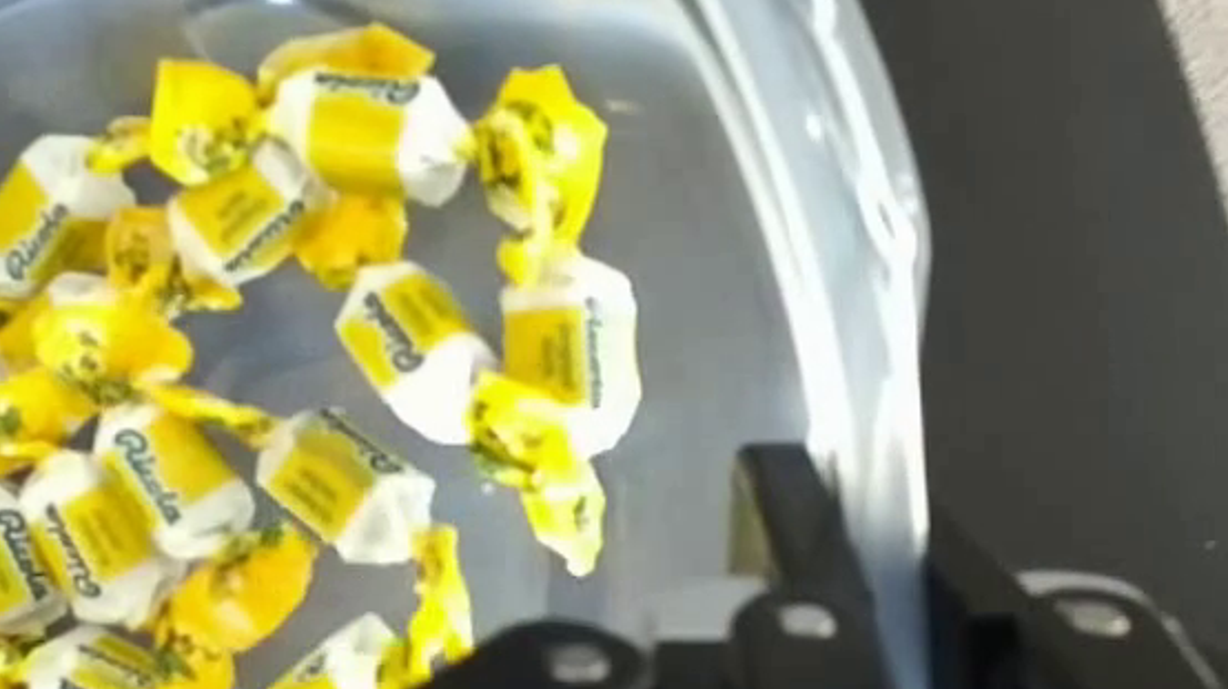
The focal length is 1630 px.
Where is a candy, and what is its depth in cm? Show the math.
Location: (408, 335)
Opposite edges: (359, 275), (467, 408)
Apparent span = √((467 − 359)² + (408 − 275)²) = 171 px
True span ≈ 2.3 cm
Depth = focal length × true span / apparent span = 1630 × 2.3 / 171 = 21.9 cm
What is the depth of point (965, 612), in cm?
13.7
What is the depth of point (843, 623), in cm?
13.0
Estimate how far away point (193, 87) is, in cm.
21.4
